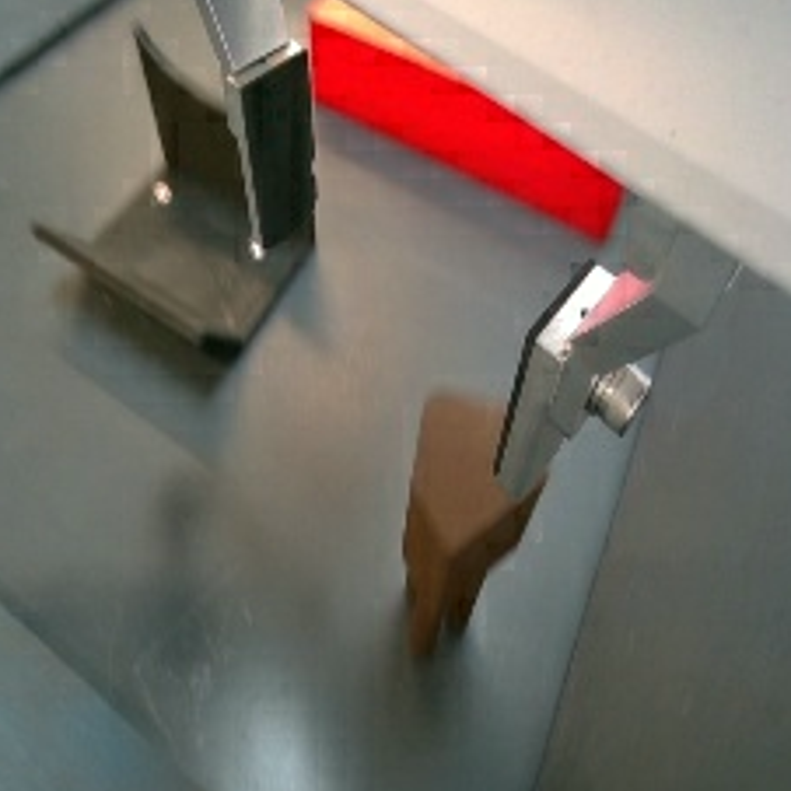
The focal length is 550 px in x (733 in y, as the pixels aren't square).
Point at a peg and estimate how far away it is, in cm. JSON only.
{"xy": [456, 131], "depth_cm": 36.7}
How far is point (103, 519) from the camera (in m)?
0.27
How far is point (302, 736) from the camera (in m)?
0.23
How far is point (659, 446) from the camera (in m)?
0.27
